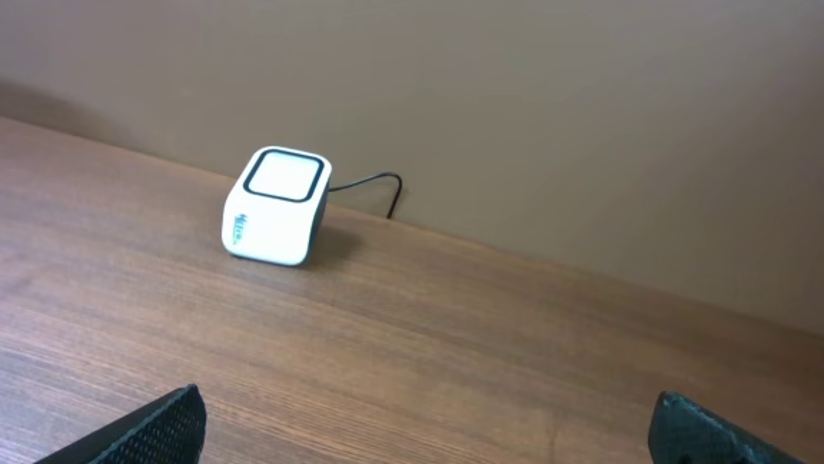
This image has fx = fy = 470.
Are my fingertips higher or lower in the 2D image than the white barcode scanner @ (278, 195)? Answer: lower
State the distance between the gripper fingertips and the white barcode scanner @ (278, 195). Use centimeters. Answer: 41.6
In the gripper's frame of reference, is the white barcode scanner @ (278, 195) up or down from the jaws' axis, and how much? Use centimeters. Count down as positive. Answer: 8.2
